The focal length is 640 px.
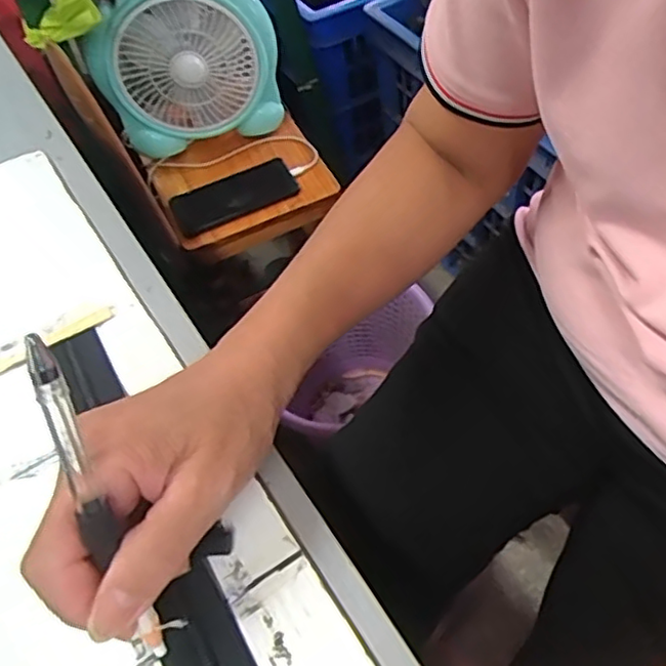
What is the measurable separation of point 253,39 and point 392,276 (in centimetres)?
63.4

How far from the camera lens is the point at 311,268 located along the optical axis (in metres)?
0.342

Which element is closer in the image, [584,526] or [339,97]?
[584,526]

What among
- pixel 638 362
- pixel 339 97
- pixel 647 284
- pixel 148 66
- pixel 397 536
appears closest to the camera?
pixel 647 284

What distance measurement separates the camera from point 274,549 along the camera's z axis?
30.2 centimetres

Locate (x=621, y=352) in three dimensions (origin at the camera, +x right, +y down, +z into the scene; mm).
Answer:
(156, 11, 330)

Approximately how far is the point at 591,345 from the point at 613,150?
0.421 feet

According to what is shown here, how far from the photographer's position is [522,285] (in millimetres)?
440

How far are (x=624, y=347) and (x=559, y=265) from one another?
0.206 ft

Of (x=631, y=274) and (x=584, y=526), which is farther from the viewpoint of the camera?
(x=584, y=526)

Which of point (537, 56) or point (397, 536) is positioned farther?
point (397, 536)

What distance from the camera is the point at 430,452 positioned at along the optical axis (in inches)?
17.39

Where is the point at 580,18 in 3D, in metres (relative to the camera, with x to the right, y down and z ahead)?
(0.098, -0.125, 0.233)

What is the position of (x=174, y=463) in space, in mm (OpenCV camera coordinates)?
(-60, 50, 261)

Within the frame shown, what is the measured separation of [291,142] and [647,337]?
2.414 ft

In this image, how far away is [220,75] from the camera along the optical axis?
86.1 centimetres

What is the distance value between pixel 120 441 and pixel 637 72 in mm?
240

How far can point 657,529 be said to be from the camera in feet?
1.275

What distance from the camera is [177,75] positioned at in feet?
2.815

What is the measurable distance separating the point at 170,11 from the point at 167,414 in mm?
716

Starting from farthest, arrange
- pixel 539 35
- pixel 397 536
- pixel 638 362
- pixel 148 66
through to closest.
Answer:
pixel 148 66 > pixel 397 536 > pixel 638 362 > pixel 539 35

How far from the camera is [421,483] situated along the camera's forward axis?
43.6cm

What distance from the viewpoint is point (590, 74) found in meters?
0.245
